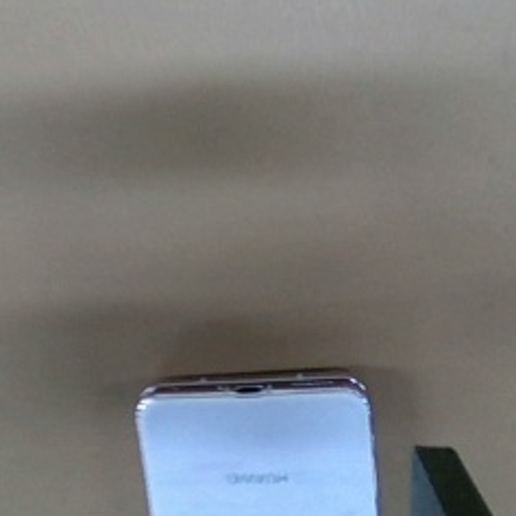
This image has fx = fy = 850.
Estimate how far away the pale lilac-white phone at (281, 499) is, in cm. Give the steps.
True size ≈ 7.3 cm
Edge pixels: (152, 511), (375, 492)
Size in the image = √((375 − 152)² + (511 − 492)²) = 224 px
Distance = focal length × true size / size in the image = 850 × 7.3 / 224 = 27.7 cm
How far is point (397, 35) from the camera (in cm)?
25.5
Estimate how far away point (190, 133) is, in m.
0.27
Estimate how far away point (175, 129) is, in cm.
26.7
